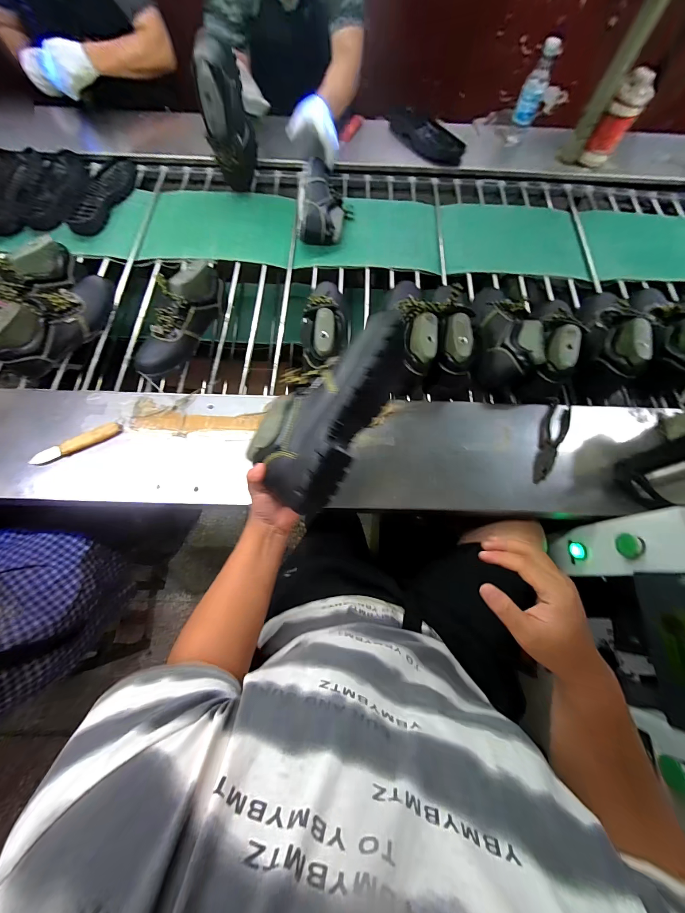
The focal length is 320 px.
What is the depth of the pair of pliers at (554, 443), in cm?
66.4
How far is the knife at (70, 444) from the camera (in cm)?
63.3
